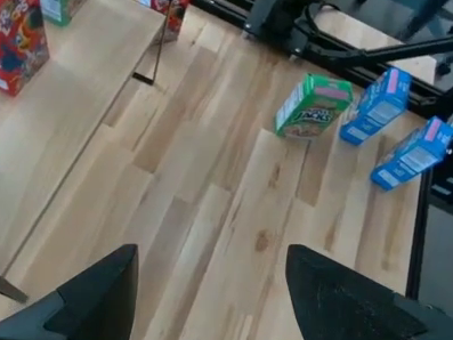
From the green cereal box at column 322, row 96 to the blue cereal box at column 380, row 105 it is 11.3 centimetres.
Physically, the green cereal box at column 322, row 96 is about 12.8 centimetres in length.
